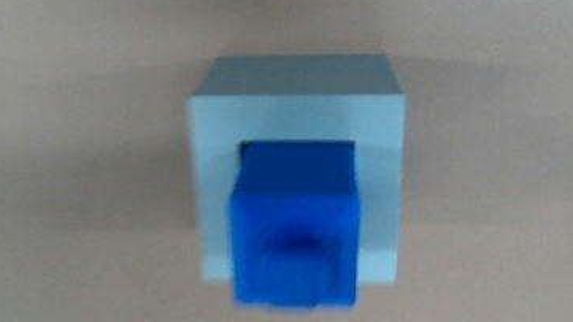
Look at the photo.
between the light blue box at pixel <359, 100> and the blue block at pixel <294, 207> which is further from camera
The light blue box is deeper.
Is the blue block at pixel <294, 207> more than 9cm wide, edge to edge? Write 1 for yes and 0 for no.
0
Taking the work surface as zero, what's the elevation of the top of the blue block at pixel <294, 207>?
It reaches 14.0cm.
